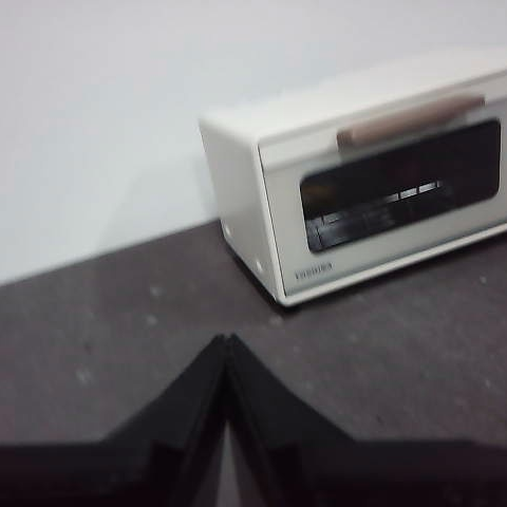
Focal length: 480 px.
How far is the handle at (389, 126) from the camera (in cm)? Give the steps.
True size ≈ 13.8 cm
Edges: (337, 141), (484, 99)
Size in pixels = √((484 − 337)² + (141 − 99)²) = 153 px
Depth = focal length × true size / size in pixels = 480 × 13.8 / 153 = 43.3 cm
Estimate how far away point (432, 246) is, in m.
0.523
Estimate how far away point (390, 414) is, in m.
0.372
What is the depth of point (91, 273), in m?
0.731
